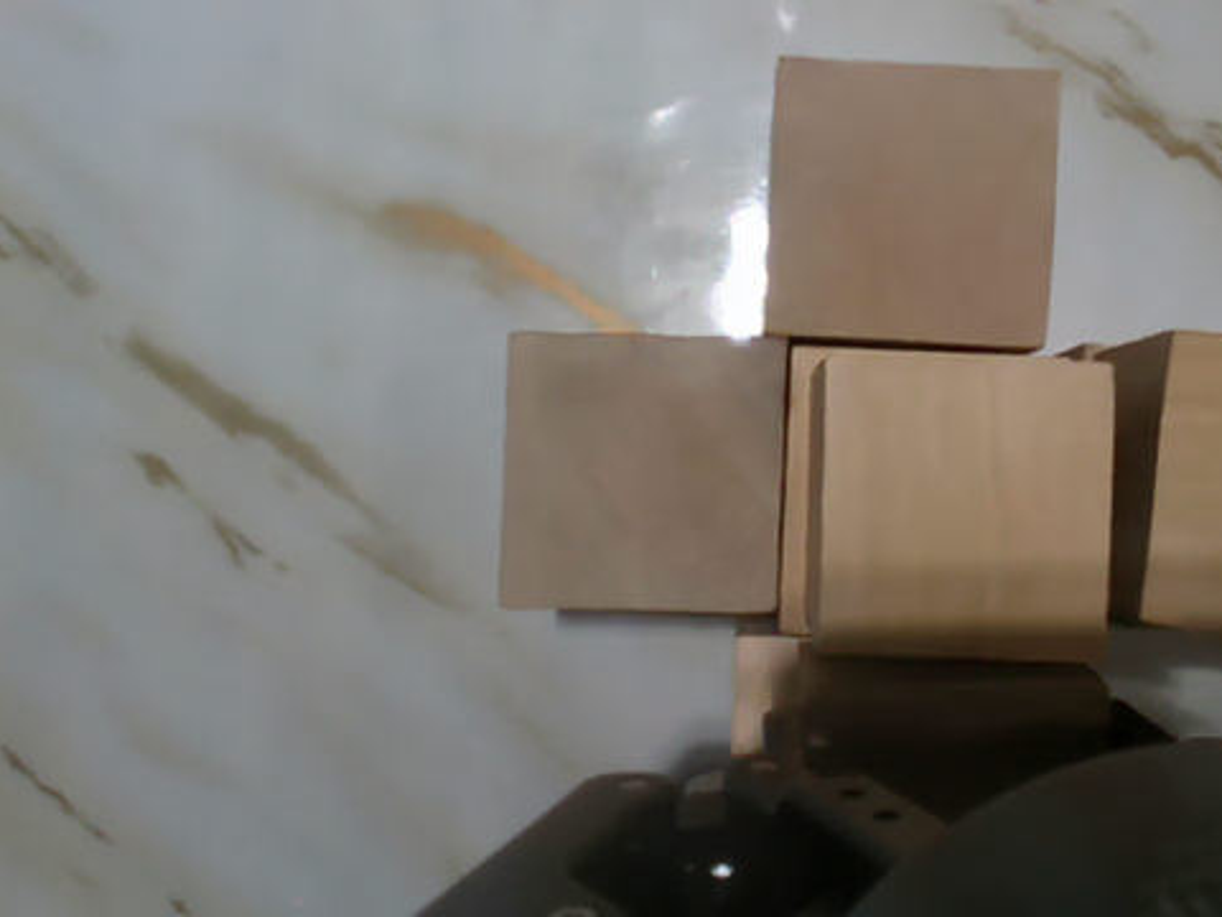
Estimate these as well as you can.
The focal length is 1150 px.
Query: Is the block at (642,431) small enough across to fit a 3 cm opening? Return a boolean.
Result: False
